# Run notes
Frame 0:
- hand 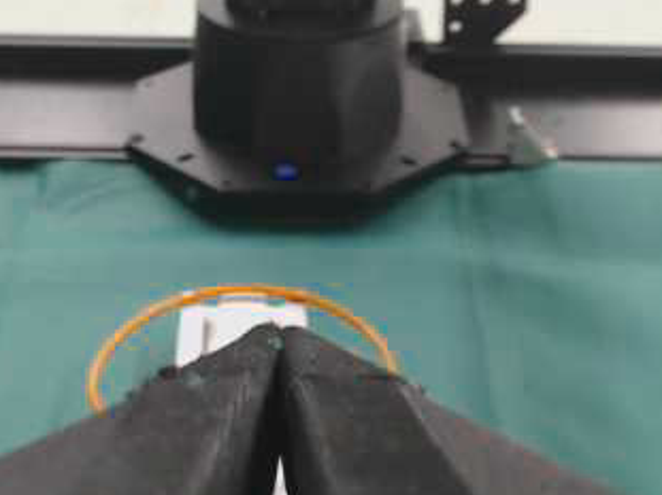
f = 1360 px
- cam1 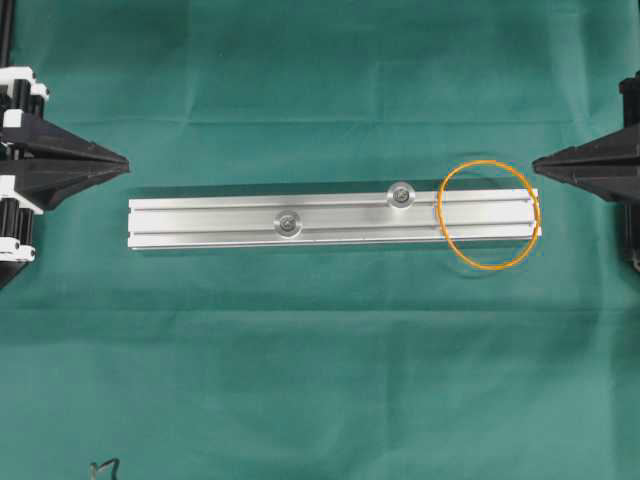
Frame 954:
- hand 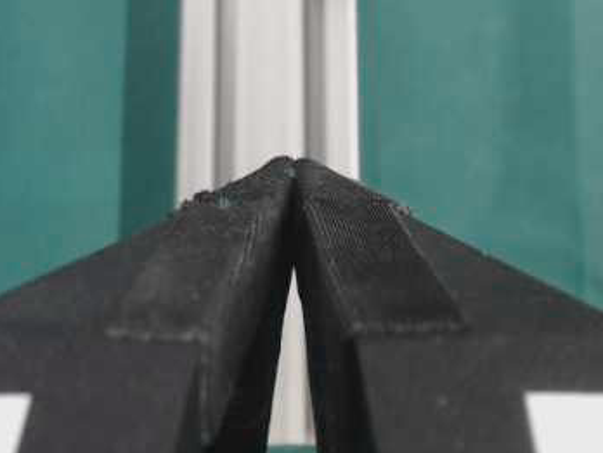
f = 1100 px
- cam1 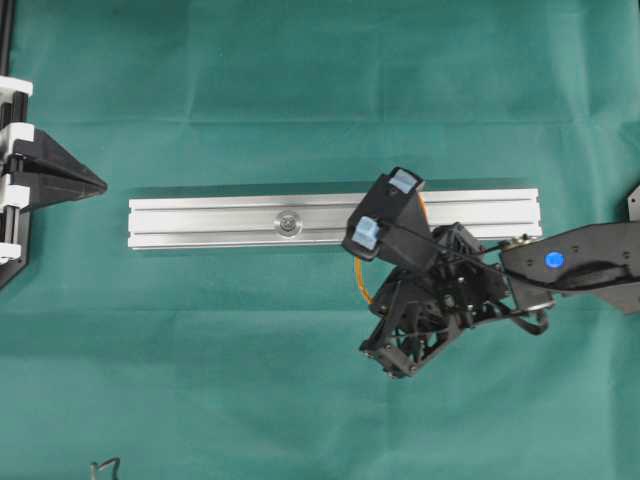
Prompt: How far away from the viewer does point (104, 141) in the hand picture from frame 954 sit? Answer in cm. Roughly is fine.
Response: Around 37 centimetres

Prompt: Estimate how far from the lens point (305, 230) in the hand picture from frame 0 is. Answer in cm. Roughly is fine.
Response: Around 71 centimetres

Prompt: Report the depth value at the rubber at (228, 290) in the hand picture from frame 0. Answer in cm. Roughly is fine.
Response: Around 63 centimetres

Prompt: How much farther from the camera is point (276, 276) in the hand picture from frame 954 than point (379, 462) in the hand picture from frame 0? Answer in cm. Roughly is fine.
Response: 3 centimetres

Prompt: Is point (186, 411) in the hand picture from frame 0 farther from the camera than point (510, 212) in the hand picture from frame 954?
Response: No

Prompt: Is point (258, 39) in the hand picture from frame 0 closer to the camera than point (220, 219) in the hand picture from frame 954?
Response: No

